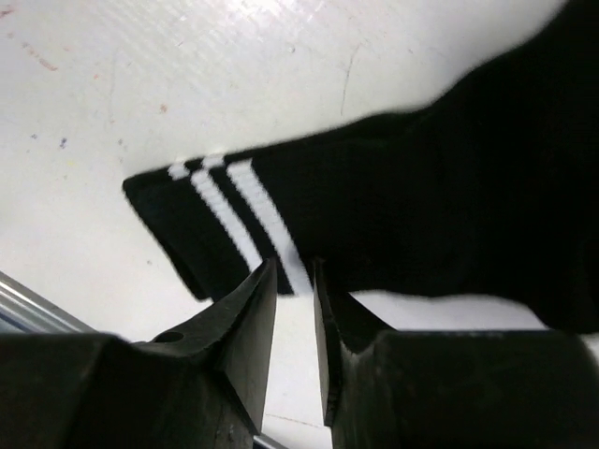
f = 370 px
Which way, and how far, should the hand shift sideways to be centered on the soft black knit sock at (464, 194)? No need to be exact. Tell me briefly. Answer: Roughly 55mm to the right for the soft black knit sock at (464, 194).
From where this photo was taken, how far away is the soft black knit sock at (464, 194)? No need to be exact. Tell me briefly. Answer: Looks like 115mm.
